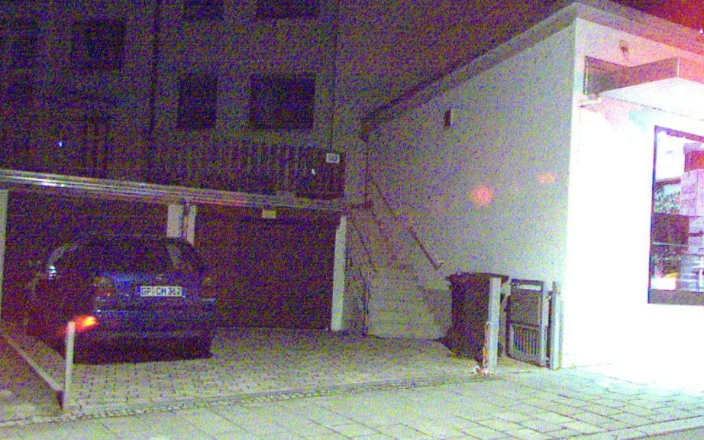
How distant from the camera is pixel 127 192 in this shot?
12398 mm

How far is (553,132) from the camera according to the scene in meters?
9.40

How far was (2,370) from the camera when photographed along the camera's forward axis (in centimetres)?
718

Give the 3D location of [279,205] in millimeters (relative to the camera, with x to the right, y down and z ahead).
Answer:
(-1278, -232, 13225)

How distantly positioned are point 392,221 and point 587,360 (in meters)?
6.30

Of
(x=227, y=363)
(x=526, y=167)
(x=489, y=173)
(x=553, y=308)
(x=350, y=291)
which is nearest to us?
(x=227, y=363)

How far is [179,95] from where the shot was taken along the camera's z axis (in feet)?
71.3

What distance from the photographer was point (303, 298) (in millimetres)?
13591

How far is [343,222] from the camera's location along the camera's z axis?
1557 centimetres

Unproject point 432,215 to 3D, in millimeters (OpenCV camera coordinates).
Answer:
(1361, -68, 12884)

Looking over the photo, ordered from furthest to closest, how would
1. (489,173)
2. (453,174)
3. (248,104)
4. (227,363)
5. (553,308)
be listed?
(248,104)
(453,174)
(489,173)
(553,308)
(227,363)

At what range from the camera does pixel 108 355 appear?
8336 mm

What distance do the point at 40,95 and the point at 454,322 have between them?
1410cm

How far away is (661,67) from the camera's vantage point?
27.5ft

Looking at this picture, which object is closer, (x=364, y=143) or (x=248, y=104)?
(x=364, y=143)

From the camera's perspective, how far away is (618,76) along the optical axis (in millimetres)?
8846

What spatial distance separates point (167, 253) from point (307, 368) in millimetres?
1951

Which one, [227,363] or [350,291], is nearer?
[227,363]

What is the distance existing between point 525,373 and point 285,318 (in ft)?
19.7

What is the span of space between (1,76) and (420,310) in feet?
44.9

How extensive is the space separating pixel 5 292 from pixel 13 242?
760mm

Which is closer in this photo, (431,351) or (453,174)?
(431,351)

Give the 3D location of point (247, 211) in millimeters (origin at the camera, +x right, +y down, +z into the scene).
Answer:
(-1833, -132, 13013)
